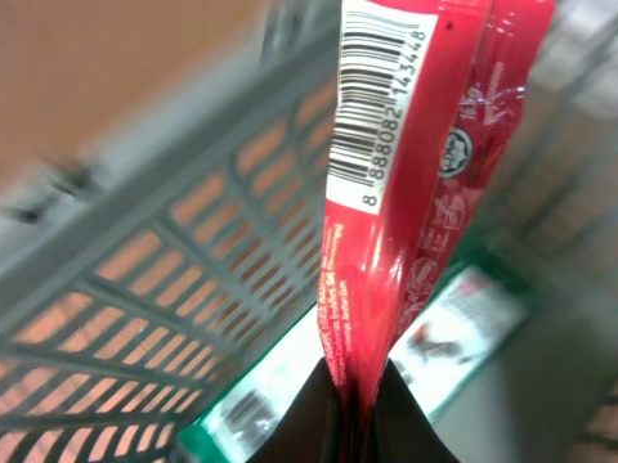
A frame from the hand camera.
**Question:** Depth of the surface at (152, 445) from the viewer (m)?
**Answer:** 0.314m

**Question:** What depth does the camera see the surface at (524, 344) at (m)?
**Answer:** 0.333m

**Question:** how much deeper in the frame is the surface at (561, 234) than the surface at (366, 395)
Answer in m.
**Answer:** 0.256m

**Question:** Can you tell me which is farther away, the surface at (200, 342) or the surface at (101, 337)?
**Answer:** the surface at (200, 342)

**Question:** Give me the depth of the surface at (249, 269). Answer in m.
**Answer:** 0.262m

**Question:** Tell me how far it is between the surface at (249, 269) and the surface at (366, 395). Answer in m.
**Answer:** 0.195m

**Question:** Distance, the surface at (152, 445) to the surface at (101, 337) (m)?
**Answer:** 0.149m

